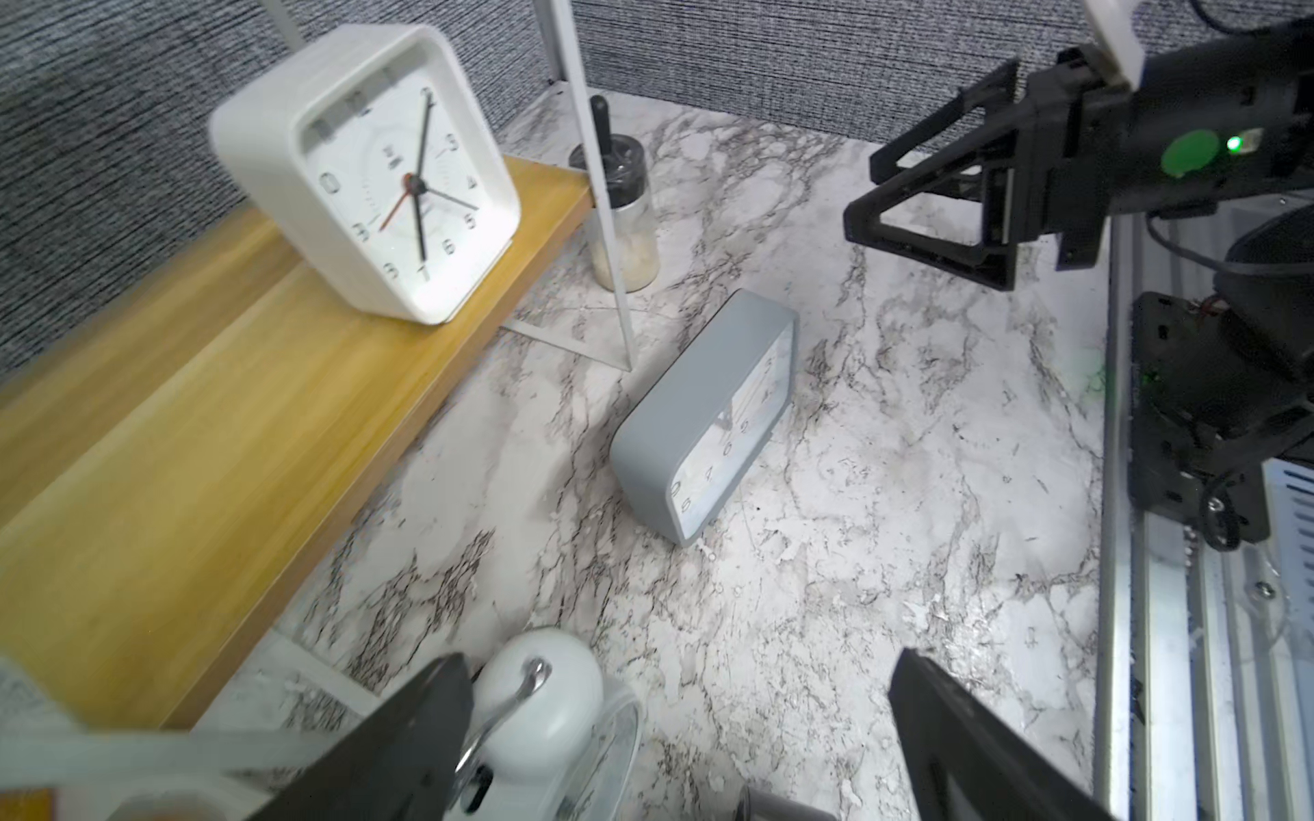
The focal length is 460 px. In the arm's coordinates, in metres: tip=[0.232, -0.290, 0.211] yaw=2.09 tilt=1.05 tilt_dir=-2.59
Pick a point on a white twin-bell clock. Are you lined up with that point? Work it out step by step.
White twin-bell clock: at (539, 696)
Going straight down, the gripper lands at: (692, 714)
Error right in the image ≈ -0.051 m
Error up in the image ≈ 0.001 m
Image right, in the arm's axes = (cos(yaw), sin(yaw)) = (cos(2.09), sin(2.09)) = (-0.496, 0.868)
Image up, in the arm's axes = (-sin(yaw), cos(yaw)) = (-0.868, -0.496)
Move = error right × image right + error up × image up = -0.051 × (-0.496, 0.868) + 0.001 × (-0.868, -0.496) = (0.024, -0.045) m
Goal = tip + move = (0.232, -0.290) + (0.024, -0.045) = (0.256, -0.335) m
Distance to move = √(0.024² + (-0.045)²) = 0.051 m
Lined up (within 0.02 m)? 0.051 ≥ 0.02, so no
